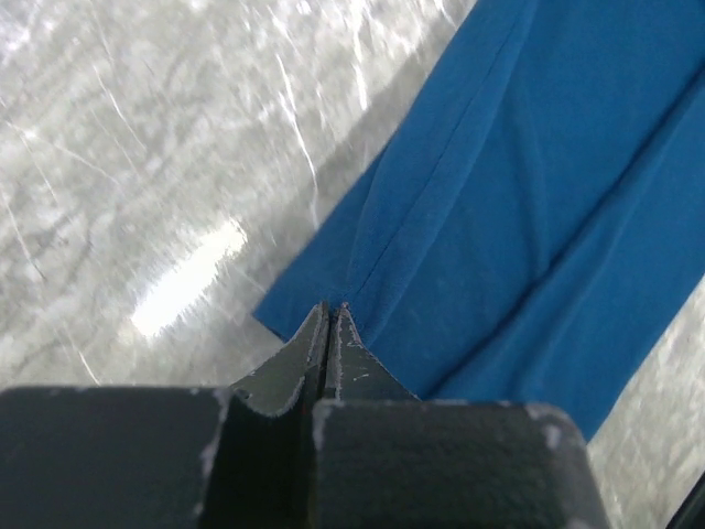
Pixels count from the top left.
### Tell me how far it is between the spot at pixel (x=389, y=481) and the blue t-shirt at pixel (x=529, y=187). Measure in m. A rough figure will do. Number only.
0.28

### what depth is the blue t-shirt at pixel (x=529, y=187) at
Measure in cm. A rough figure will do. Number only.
28

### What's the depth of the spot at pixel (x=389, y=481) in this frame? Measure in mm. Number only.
30

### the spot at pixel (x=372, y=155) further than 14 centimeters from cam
Yep

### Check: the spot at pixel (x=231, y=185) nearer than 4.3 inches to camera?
Nope

